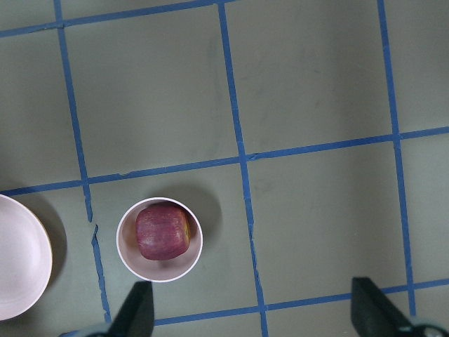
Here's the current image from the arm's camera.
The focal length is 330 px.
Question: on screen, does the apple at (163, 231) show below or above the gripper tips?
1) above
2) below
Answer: 1

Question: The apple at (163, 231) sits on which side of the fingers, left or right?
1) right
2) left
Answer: 2

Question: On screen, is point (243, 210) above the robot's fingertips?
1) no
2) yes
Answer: 2

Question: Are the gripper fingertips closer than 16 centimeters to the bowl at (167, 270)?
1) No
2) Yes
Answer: 1

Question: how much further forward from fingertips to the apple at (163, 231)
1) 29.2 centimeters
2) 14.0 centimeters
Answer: 1

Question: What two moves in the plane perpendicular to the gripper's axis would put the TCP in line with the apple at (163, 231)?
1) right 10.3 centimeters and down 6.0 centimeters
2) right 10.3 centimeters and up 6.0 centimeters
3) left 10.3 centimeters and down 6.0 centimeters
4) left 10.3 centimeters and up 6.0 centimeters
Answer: 3

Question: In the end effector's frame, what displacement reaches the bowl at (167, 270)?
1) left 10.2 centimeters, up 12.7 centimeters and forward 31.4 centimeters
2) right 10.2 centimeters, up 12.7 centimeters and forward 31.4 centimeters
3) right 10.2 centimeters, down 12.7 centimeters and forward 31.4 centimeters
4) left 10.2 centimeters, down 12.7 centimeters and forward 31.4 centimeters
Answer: 4

